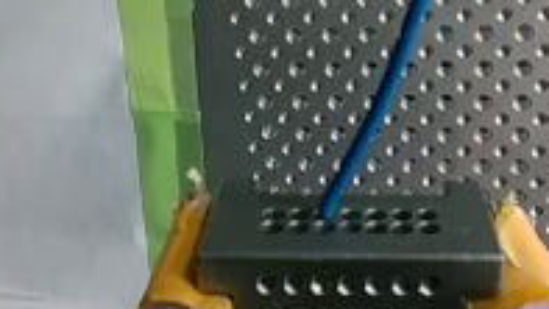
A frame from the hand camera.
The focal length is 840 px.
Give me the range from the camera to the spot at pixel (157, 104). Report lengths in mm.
485 mm

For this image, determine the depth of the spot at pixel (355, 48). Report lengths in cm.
44.2 cm

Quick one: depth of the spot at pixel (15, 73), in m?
0.499 m

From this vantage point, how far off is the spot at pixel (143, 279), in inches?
22.0 in

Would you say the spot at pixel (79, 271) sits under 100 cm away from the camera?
yes

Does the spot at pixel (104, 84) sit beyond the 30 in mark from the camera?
no

